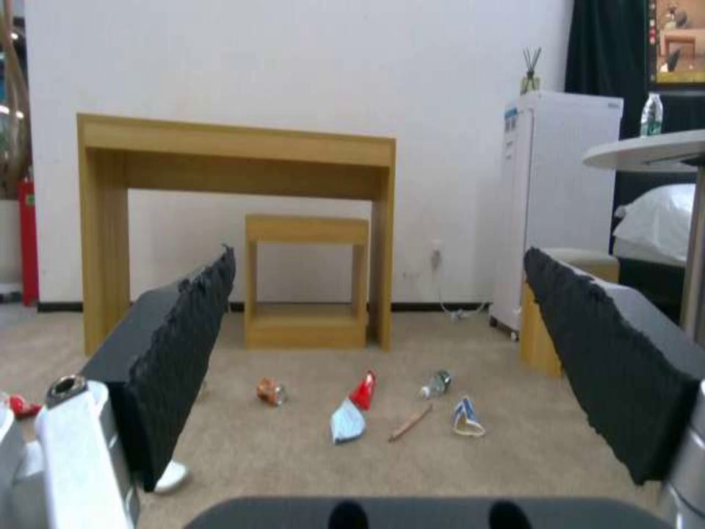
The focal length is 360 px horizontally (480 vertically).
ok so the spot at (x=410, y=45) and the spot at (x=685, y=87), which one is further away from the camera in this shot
The spot at (x=410, y=45)
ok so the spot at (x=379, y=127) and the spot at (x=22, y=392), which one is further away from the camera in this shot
The spot at (x=379, y=127)
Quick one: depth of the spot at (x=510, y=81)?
Approx. 2.44 meters
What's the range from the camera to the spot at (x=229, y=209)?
Approx. 2.18 meters
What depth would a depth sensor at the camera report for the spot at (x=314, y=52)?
Approx. 2.19 meters
